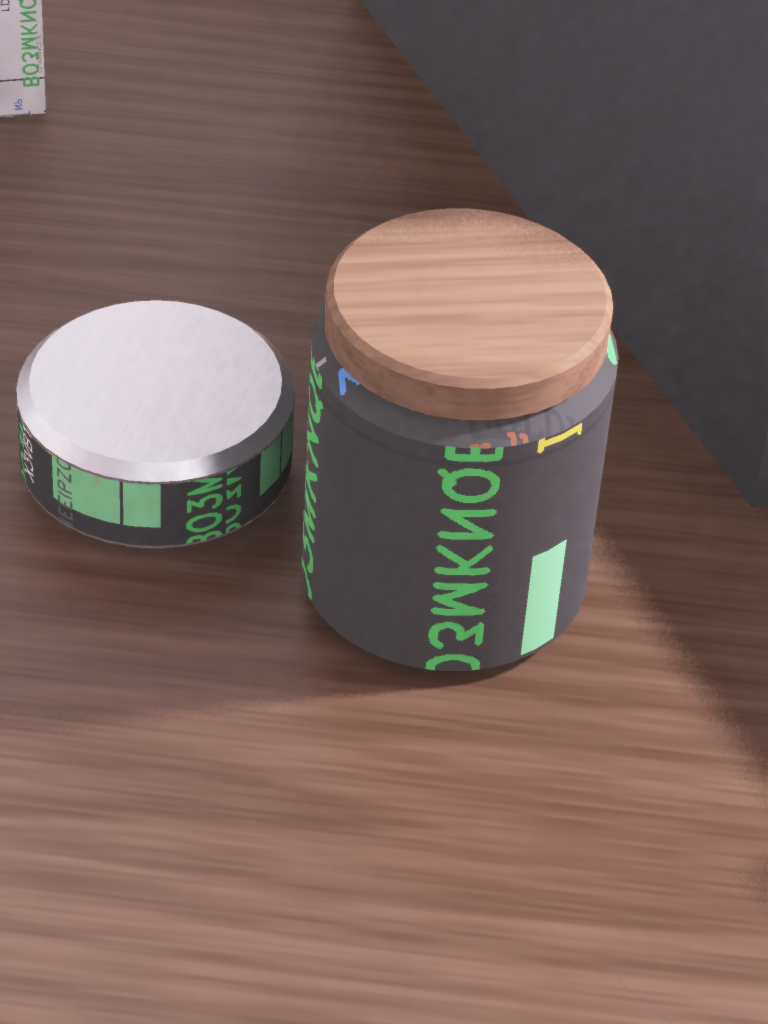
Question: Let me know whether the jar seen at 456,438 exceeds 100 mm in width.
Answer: No

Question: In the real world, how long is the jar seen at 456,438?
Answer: 132 mm, roughly.

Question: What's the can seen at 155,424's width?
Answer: roughly 84 mm

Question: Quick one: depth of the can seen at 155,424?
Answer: 817 mm, roughly.

